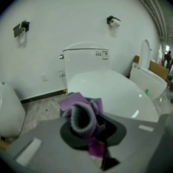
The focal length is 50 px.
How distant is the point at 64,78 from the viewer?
689mm

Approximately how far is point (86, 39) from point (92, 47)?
0.992 feet

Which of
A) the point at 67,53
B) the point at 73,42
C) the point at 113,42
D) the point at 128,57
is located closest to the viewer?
the point at 67,53

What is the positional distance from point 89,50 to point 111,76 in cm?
24.8

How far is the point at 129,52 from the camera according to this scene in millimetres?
681

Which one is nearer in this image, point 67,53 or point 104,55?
point 67,53

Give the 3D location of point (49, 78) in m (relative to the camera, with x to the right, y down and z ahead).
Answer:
(-0.508, -0.104, 0.627)

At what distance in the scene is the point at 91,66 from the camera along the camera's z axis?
1.236ft

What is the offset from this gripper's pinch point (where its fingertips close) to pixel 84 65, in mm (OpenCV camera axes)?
(-34, -207, 250)

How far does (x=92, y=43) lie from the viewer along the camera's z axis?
0.309 meters

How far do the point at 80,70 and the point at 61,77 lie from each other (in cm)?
43.8

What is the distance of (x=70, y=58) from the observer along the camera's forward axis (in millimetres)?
313

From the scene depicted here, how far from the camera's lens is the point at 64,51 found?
0.288 m

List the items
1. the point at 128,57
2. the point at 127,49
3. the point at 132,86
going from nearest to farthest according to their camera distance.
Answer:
the point at 132,86 → the point at 127,49 → the point at 128,57

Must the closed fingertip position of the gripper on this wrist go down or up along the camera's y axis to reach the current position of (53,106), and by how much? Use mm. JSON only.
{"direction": "down", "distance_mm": 231}

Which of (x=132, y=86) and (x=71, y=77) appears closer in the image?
(x=132, y=86)

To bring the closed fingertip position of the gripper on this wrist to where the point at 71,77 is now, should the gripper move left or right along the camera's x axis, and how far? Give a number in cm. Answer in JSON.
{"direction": "left", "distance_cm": 12.8}

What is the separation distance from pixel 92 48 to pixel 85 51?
0.065 meters

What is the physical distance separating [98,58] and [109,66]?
122 mm

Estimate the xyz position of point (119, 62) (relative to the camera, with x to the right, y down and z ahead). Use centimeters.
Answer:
(60.4, -44.9, 77.9)

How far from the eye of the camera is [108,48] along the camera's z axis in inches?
13.48

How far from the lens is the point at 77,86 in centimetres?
21.9

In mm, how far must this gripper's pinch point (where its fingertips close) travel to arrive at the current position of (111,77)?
233

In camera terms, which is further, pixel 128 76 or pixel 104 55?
pixel 128 76

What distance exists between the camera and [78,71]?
1.187ft

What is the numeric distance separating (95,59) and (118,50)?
2.130 ft

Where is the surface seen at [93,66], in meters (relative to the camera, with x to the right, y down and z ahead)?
(0.053, -0.159, 0.380)
